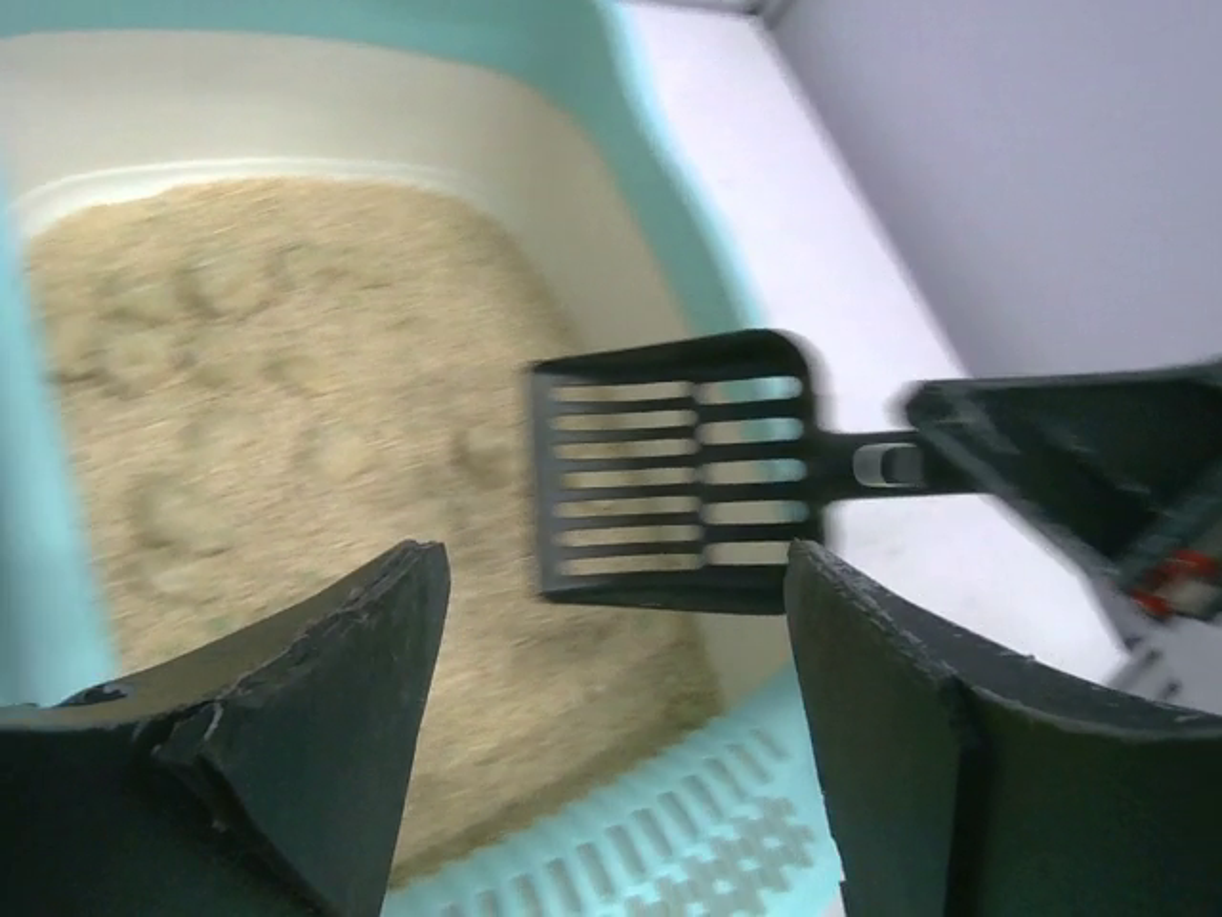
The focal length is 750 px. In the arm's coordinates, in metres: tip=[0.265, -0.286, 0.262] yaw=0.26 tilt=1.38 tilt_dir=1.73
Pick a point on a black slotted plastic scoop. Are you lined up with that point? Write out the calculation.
Black slotted plastic scoop: pixel (684, 459)
Spot straight below the gripper: (375, 715)
Offset right in the picture ≈ 0.078 m
Offset up in the picture ≈ 0.085 m
Picture right, in the arm's axes = (cos(yaw), sin(yaw)) = (cos(0.26), sin(0.26)) = (0.966, 0.257)
Picture up, in the arm's axes = (-sin(yaw), cos(yaw)) = (-0.257, 0.966)
Move = offset right × picture right + offset up × picture up = 0.078 × (0.966, 0.257) + 0.085 × (-0.257, 0.966) = (0.054, 0.102) m
Target = tip + move = (0.265, -0.286) + (0.054, 0.102) = (0.319, -0.184) m
Distance to move = √(0.054² + 0.102²) = 0.115 m
Lined up (within 0.02 m)? 0.115 ≥ 0.02, so no
